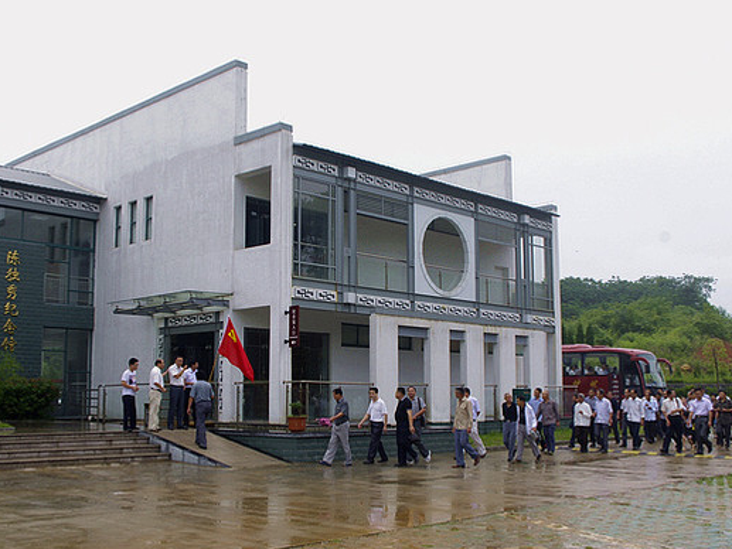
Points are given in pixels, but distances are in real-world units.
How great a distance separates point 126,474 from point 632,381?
22.1 meters

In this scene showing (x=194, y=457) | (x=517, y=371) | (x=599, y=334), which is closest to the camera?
(x=194, y=457)

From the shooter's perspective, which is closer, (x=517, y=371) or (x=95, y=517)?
(x=95, y=517)

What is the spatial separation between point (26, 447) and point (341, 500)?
768 cm

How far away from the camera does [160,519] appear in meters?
9.93

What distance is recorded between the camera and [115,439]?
18082mm

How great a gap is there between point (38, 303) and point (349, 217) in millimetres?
10218

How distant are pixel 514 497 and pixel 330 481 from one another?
365 cm

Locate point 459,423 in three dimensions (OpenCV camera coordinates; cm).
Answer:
(202, 324, 1789)

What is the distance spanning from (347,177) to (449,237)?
7765 millimetres

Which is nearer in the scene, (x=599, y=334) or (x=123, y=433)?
(x=123, y=433)

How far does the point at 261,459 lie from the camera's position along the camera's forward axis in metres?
17.9

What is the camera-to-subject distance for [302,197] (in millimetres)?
21312

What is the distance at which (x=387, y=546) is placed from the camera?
8393mm

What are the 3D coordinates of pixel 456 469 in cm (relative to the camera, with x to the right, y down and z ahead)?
(190, 410, 1737)

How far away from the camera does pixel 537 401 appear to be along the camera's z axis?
20.9 m

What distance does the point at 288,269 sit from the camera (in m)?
20.4

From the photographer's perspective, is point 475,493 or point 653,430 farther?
point 653,430

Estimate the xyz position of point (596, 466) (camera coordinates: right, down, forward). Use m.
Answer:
(5.03, 4.19, 18.12)

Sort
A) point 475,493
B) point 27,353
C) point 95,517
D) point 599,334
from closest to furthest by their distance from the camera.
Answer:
point 95,517 < point 475,493 < point 27,353 < point 599,334

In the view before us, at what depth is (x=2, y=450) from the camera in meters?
15.9

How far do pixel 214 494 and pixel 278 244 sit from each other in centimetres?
896

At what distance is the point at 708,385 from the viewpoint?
51.0m
